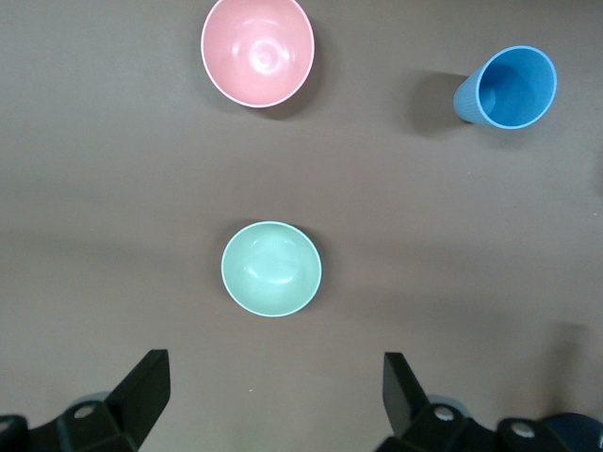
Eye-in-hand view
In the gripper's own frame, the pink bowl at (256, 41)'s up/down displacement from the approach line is 26.2 cm up.
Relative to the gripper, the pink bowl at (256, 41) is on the left.
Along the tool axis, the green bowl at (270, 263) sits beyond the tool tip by 37.7 cm.
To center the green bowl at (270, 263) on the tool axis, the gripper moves 3.5 cm left and 3.7 cm down.
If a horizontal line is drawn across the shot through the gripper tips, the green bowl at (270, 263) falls above it.
